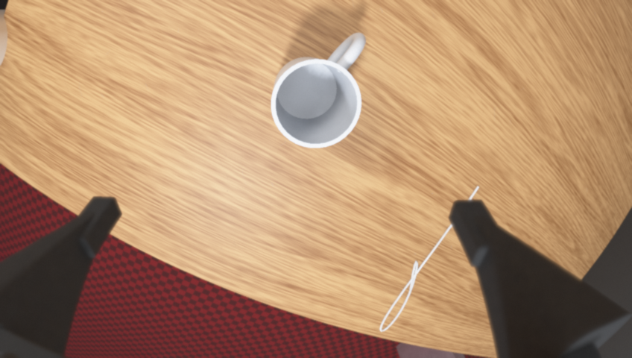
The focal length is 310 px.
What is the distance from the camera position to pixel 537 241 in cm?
44.5

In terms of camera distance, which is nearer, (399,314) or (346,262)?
(346,262)

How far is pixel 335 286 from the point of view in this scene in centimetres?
41.7

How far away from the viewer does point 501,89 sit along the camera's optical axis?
327 mm

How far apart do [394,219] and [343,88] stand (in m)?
0.191

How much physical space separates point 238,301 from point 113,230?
1.312 m

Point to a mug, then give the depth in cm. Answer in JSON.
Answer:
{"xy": [318, 96], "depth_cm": 30.6}

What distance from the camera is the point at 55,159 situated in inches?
11.64

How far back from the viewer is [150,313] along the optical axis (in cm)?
150.5

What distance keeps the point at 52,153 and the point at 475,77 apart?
0.534m

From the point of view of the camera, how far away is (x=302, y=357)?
1.778 meters

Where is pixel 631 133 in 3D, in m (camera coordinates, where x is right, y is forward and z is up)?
(0.641, 0.384, 0.093)

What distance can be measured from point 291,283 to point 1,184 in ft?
6.062

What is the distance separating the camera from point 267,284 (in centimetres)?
40.3

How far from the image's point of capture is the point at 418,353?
5.407ft

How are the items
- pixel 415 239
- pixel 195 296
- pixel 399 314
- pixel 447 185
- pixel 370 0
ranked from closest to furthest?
pixel 370 0 < pixel 447 185 < pixel 415 239 < pixel 399 314 < pixel 195 296

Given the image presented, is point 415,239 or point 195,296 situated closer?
point 415,239

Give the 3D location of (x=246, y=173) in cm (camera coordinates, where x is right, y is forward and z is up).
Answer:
(-7.7, 33.5, 0.6)
